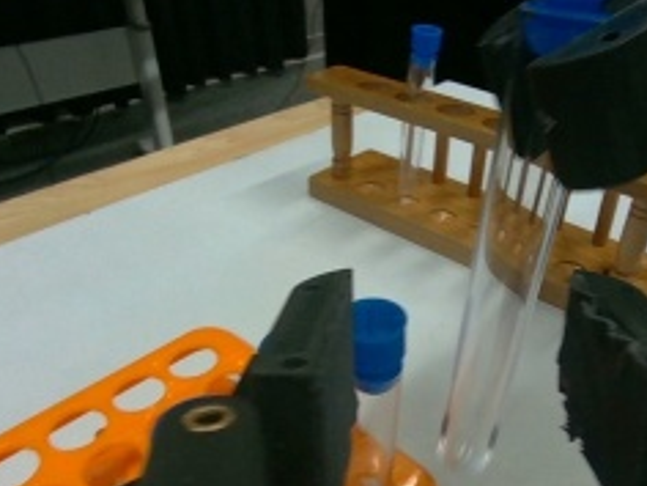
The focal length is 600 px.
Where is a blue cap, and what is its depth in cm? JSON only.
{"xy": [379, 317], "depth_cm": 14.0}
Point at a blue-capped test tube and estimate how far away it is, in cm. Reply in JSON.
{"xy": [423, 31], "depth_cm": 32.8}
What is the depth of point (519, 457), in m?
0.256
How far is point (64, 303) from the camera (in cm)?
32.3
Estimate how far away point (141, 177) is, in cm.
48.5
